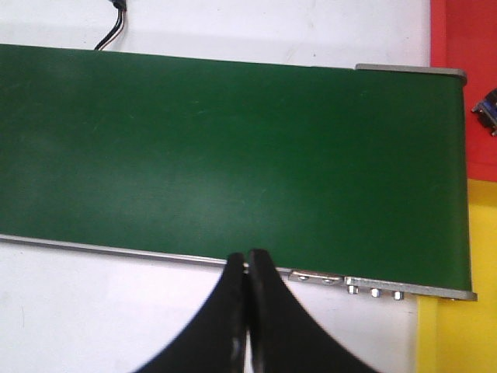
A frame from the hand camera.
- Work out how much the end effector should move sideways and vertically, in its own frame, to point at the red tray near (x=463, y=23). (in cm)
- Aligning the claw with the red tray near (x=463, y=23) in the gripper's frame takes 20.4 cm right and 7.9 cm up.
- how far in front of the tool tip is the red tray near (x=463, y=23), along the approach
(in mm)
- Ignoring sideways offset, the red tray near (x=463, y=23) is ahead of the fingertips along the gripper's axis by 303 mm.
